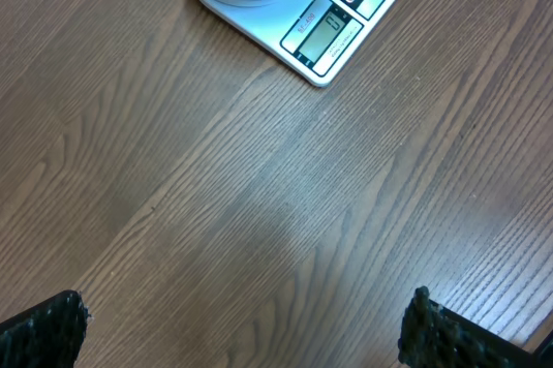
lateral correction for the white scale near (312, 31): right
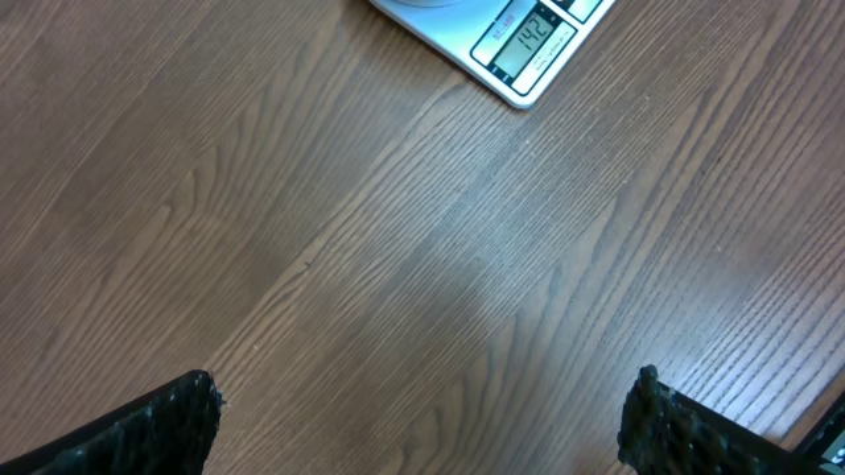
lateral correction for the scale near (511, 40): right
